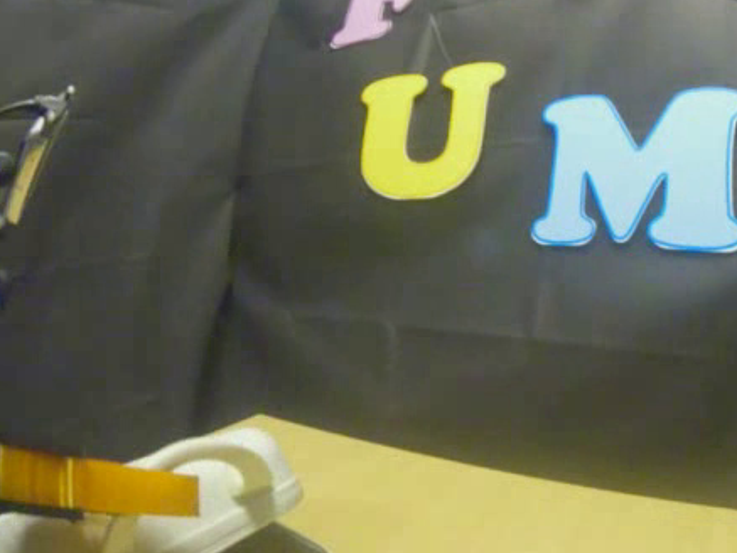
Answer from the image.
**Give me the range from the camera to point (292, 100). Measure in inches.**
50.4 in

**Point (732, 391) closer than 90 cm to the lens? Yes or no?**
yes

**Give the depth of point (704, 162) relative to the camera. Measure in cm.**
66.6 cm

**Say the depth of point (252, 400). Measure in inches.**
50.7 in

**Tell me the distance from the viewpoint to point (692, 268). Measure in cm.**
66.5 cm

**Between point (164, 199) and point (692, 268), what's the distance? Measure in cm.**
113.2 cm

